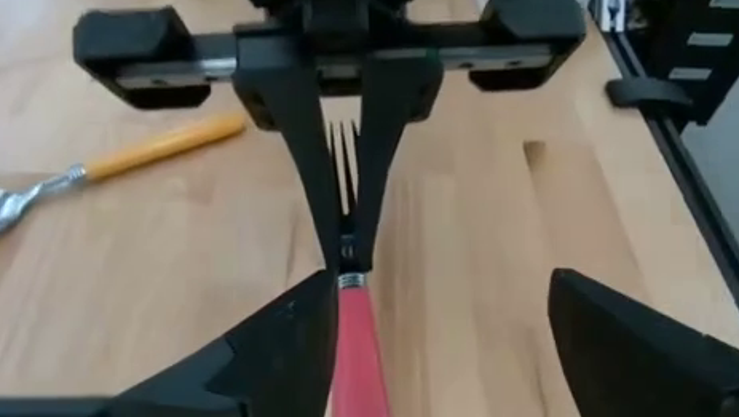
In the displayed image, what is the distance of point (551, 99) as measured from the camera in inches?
14.45

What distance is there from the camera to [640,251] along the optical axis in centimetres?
28.0

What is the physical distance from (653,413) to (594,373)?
16 millimetres

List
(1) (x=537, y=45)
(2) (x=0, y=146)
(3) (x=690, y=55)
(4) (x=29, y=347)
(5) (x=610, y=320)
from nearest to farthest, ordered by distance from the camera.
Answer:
(5) (x=610, y=320)
(1) (x=537, y=45)
(4) (x=29, y=347)
(2) (x=0, y=146)
(3) (x=690, y=55)

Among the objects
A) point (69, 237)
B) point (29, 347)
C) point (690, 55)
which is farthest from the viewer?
point (690, 55)

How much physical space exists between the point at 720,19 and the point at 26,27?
646 mm

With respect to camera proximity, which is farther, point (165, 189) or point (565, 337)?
point (165, 189)

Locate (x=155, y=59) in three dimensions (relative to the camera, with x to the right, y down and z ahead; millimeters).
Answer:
(-74, -51, 181)

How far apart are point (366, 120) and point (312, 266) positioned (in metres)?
0.108

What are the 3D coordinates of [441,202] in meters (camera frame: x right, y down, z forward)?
(0.042, -0.004, 0.302)

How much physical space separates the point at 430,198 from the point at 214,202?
0.124 metres

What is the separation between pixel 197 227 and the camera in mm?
288

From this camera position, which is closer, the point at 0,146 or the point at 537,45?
the point at 537,45

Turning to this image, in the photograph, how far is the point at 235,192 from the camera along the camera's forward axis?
1.002 feet

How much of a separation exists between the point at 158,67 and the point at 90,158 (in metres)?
0.167

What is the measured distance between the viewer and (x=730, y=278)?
26.9 centimetres

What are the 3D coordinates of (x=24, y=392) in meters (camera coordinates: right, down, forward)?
(-0.150, 0.080, 0.229)

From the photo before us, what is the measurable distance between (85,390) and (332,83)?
0.171m

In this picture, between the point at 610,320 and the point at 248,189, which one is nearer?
the point at 610,320

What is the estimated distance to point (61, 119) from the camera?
347mm

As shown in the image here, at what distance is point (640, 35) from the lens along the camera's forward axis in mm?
540

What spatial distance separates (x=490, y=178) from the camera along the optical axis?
1.031 ft

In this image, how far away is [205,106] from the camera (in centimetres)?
35.6
